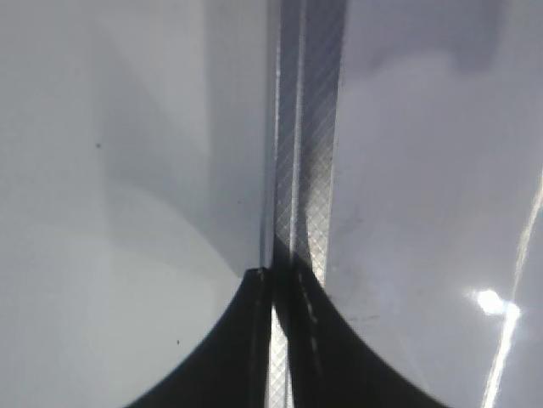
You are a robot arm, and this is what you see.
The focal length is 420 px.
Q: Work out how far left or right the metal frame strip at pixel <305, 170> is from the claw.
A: 0.8 centimetres right.
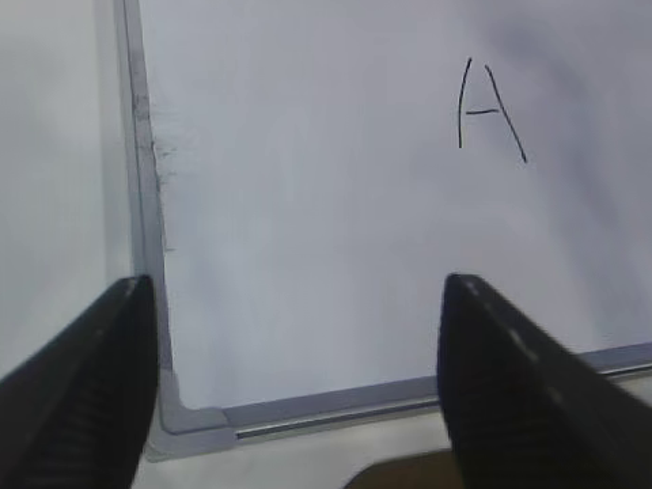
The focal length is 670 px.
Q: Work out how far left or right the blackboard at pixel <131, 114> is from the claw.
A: 10.9 centimetres left.
